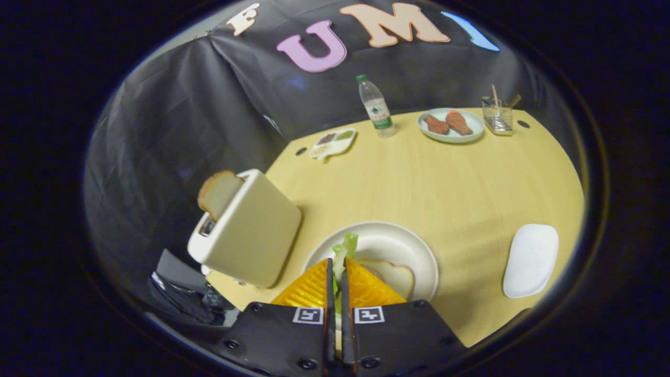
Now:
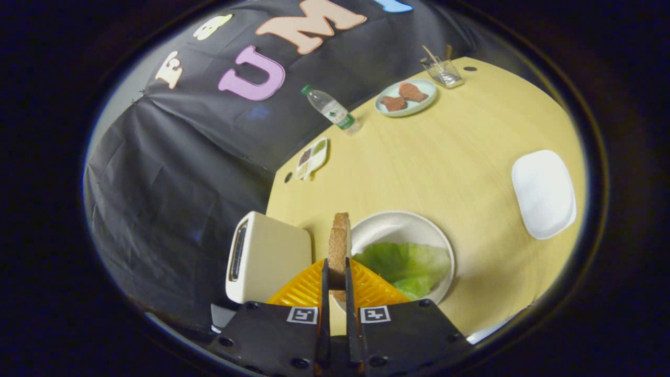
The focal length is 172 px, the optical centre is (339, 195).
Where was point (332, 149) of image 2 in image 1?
[357, 142]
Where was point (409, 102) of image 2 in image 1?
[452, 131]
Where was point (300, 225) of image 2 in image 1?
[295, 202]
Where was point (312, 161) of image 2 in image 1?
[332, 145]
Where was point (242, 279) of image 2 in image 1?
[214, 237]
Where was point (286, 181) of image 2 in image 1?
[297, 154]
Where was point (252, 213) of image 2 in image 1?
[255, 172]
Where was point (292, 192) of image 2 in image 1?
[300, 167]
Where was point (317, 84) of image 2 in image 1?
[373, 77]
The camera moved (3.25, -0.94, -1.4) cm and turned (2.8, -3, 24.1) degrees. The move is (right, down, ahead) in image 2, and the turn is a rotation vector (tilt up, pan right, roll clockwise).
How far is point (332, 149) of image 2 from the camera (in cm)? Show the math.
Same point in image 1: (357, 142)
Lens distortion: too large to triangulate
Estimated depth ≈ 59.0 cm
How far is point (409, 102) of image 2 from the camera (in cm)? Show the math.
Same point in image 1: (452, 131)
Lens distortion: too large to triangulate
Estimated depth ≈ 41.8 cm
